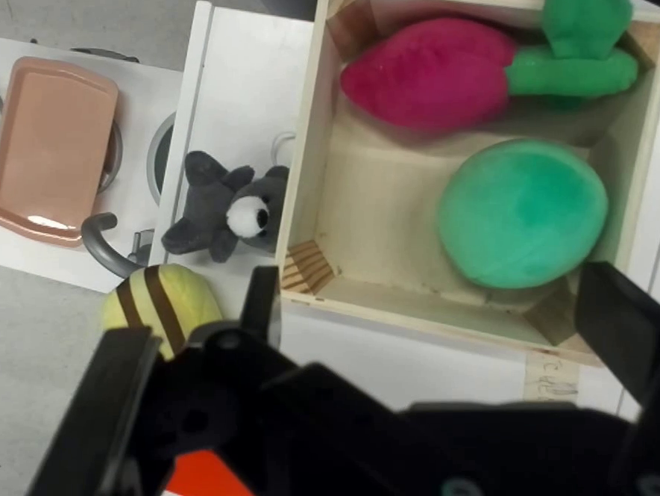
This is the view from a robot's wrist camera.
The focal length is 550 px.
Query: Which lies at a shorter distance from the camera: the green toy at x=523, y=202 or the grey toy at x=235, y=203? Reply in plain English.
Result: In this photo, of the green toy at x=523, y=202 and the grey toy at x=235, y=203, the one closer to the camera is the green toy.
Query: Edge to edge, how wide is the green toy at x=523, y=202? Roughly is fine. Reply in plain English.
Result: Width-wise, the green toy at x=523, y=202 comes in at 0.06m.
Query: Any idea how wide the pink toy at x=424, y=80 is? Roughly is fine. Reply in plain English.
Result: For the pink toy at x=424, y=80, the width is 0.04m.
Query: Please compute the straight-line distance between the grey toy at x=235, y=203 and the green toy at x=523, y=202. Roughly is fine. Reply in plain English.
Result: In the real scene, the grey toy at x=235, y=203 and the green toy at x=523, y=202 are separated by 0.12m, point to point.
